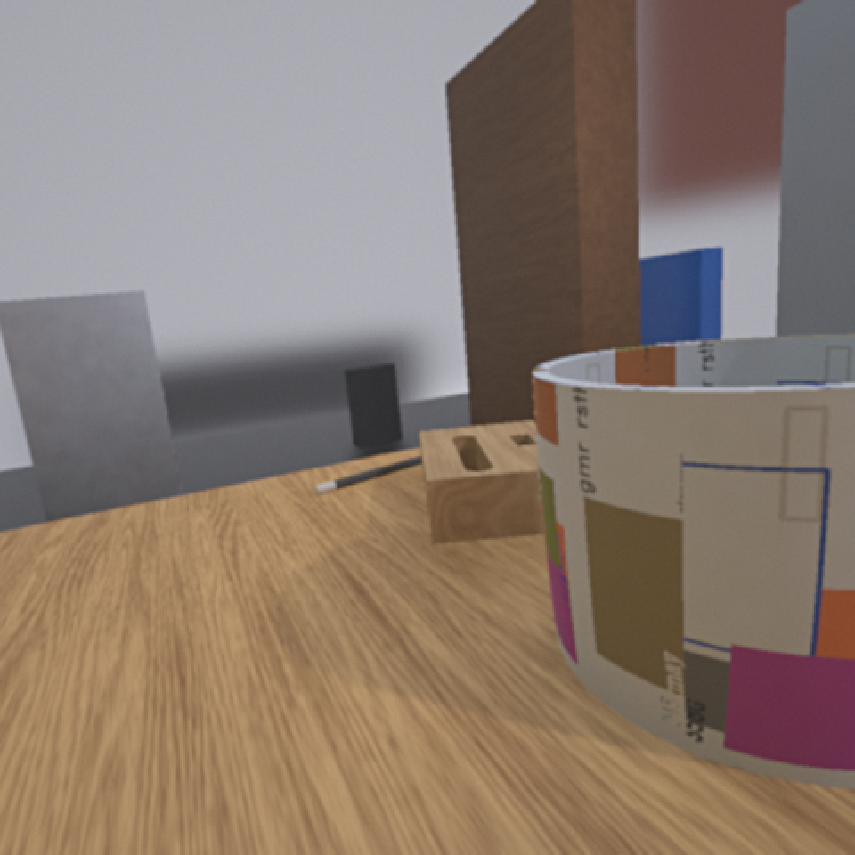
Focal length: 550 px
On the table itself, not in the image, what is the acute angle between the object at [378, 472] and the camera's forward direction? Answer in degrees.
52 degrees.
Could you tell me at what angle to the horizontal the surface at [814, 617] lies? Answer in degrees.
88 degrees.
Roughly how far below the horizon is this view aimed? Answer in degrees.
12 degrees.
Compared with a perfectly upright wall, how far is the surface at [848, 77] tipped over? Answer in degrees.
0 degrees.
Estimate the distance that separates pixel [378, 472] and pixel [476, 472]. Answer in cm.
14 cm.
